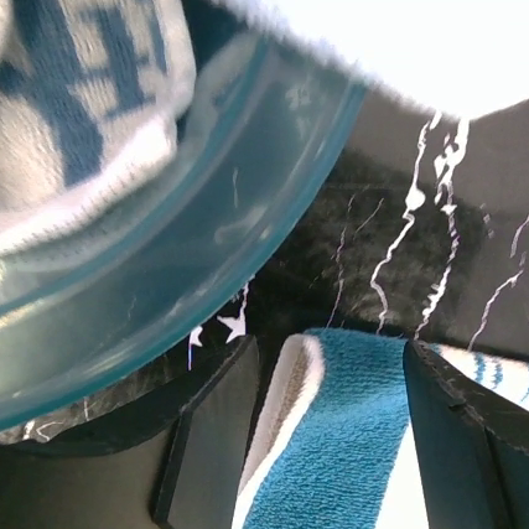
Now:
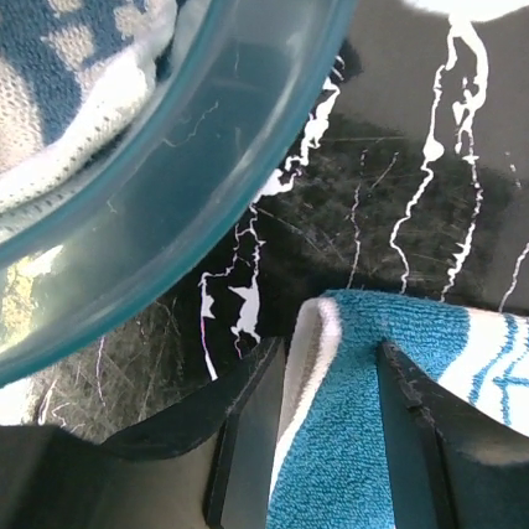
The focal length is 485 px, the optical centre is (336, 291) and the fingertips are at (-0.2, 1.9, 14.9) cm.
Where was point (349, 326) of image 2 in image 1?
[332, 365]
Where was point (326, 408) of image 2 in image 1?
[305, 440]
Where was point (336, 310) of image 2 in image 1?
[319, 349]
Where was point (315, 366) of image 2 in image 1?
[296, 401]
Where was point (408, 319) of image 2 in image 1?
[386, 358]
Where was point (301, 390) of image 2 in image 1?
[280, 424]
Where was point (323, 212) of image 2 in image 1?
[311, 251]
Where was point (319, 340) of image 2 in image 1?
[301, 376]
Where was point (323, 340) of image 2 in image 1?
[306, 377]
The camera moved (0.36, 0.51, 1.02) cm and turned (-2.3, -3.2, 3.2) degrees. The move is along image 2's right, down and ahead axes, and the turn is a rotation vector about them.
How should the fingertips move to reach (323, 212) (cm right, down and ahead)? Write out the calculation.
In image 1: (311, 251)
Lens distortion: small
Corrected for the turn = (311, 251) rotated by (2.3, 3.2, -3.2) degrees = (335, 232)
Shift in y = 232 - 212 = 20 px
Pixels from centre = 232 - 291 = -59 px
Depth = (focal length * move down - pixels from centre * move ahead) / shift = (485 * 0.51 - (-59) * 1.02) / 20 = (247.35 - (-60.18)) / 20 = 307.53 / 20 = 15.4 cm
Right of the camera = (x - centre x) * depth / focal length = (323 - 336) * 15.4 / 485 = -0.4 cm
Down from the camera = (y - centre y) * depth / focal length = (212 - 291) * 15.4 / 485 = -2.5 cm
From the fingertips = (right, down, depth) - fingertips = (-0.4, -2.5, 15.4) - (-0.2, 1.9, 14.9) = (-0.2, -4.4, 0.5) cm
Between the fingers? no
